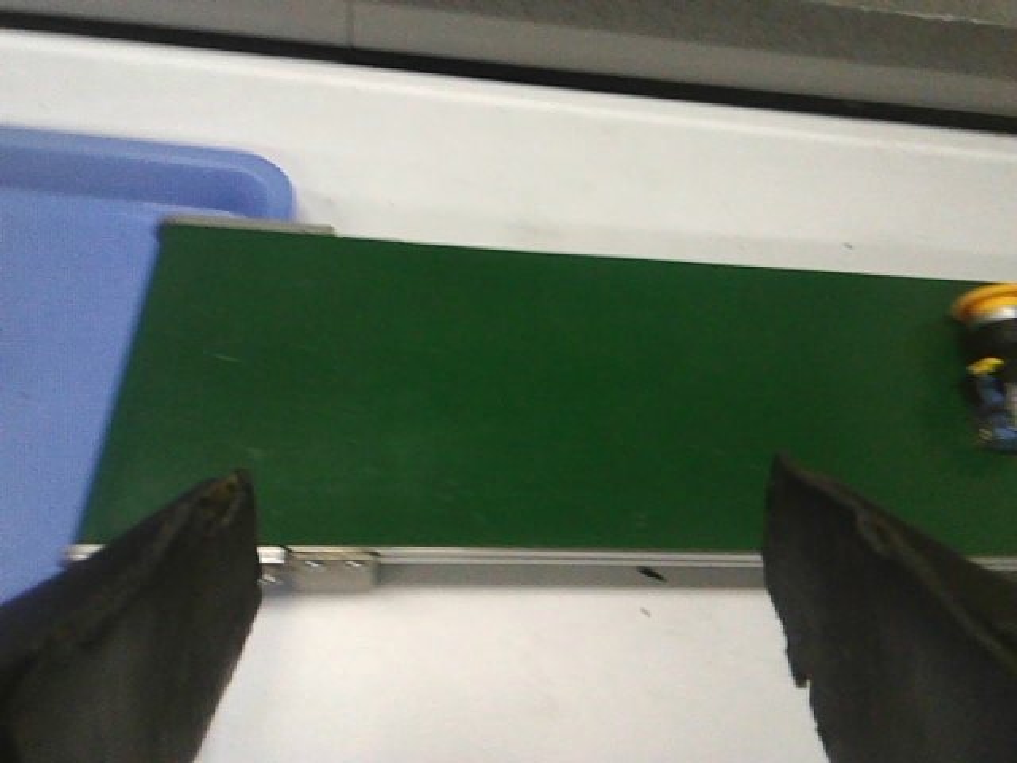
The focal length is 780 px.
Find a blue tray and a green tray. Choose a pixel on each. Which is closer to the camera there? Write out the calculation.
Blue tray: pixel (86, 199), depth ≈ 41.2 cm
Green tray: pixel (415, 396), depth ≈ 32.9 cm
Comparison: 32.9 < 41.2
Closer: green tray
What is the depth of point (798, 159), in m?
0.511
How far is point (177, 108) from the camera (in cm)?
45.1
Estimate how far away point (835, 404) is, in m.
0.360
